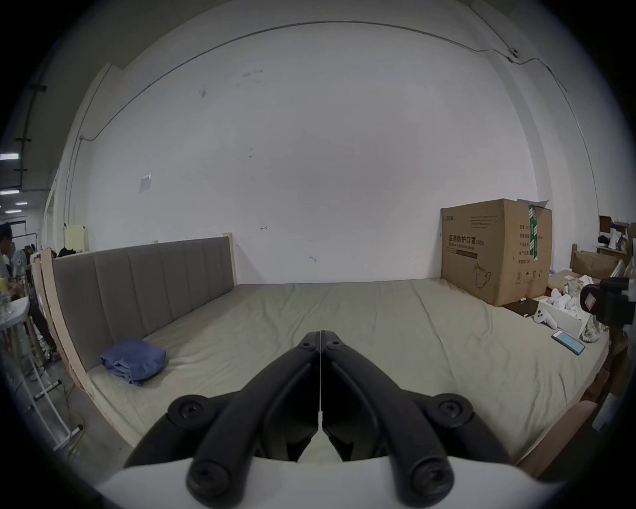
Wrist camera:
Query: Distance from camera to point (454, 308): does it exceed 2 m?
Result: no
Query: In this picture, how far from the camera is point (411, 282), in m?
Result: about 1.118 m
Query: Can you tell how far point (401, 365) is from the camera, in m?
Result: about 0.405 m
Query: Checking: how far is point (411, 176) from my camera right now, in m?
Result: about 1.135 m
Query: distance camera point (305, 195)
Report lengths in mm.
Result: about 1217 mm
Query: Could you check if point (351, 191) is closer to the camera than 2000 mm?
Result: yes
